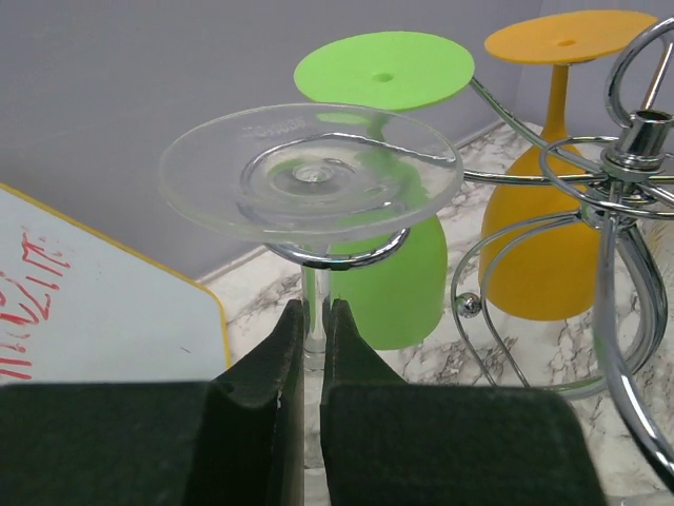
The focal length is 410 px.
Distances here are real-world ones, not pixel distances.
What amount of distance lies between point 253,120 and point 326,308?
75 mm

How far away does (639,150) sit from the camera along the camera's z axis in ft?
0.425

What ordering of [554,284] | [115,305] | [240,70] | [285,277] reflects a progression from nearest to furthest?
[554,284] < [115,305] < [240,70] < [285,277]

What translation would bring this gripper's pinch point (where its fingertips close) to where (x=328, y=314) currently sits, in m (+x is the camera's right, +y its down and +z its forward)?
(0.003, -0.001, -0.019)

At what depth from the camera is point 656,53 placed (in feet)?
2.388

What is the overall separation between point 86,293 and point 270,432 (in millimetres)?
352

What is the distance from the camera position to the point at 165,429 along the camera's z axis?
32 millimetres

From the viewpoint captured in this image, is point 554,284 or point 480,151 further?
point 480,151

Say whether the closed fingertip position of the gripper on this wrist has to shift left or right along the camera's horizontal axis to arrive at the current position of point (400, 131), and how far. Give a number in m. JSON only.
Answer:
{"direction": "right", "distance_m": 0.028}

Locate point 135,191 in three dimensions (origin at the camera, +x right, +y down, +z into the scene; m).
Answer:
(-0.222, -0.072, 0.444)

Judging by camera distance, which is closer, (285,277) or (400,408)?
(400,408)

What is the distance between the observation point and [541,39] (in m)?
0.201

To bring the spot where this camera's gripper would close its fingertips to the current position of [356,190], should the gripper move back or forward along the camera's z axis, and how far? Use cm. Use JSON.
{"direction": "back", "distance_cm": 2.1}

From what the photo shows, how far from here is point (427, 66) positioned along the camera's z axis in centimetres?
17.1

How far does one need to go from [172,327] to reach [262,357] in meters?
0.342

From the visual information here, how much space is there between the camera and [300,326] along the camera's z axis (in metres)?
0.118

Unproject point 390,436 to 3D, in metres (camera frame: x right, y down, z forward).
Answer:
(0.004, 0.014, 0.031)

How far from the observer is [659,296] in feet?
0.507

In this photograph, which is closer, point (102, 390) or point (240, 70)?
point (102, 390)

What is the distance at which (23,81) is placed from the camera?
332 millimetres

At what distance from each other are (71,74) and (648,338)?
44.4cm

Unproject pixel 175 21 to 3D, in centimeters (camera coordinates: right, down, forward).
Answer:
(-15.6, -22.3, 38.5)

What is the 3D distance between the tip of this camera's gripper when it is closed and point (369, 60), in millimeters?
114

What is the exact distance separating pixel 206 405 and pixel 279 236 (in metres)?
0.073

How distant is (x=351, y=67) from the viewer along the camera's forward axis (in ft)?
0.594

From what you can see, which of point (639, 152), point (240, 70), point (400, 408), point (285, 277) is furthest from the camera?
point (285, 277)

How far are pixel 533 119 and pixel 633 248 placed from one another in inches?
36.20
